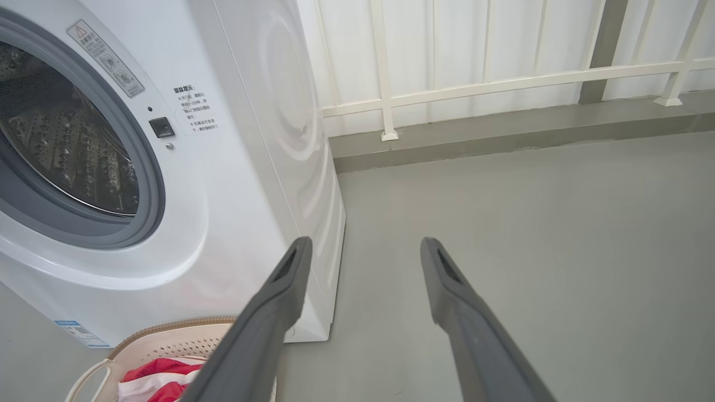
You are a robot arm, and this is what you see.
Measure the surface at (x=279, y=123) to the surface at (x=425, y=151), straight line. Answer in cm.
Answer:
83.0 centimeters
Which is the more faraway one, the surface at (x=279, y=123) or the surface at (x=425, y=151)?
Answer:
The surface at (x=425, y=151) is the more distant one.
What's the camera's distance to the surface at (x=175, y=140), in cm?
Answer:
It's 33.3 centimeters away.
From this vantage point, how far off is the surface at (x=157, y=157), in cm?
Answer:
34.8 centimeters, roughly.
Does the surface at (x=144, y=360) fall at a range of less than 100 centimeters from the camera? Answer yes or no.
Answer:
Yes
